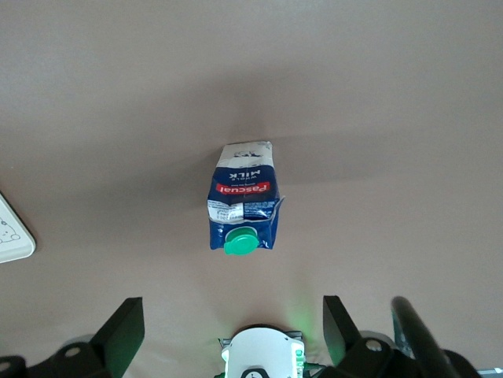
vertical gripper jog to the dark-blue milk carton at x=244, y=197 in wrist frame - 3.6 cm up
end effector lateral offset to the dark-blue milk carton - 0.3 cm right
